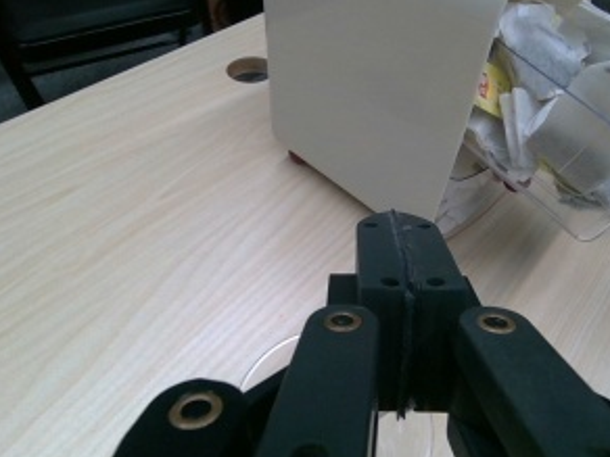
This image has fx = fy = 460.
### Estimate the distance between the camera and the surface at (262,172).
About 37.6 centimeters

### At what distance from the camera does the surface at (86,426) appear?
About 24.9 centimeters

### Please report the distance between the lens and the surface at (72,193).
About 36.3 centimeters

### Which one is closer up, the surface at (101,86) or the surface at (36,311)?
The surface at (36,311)

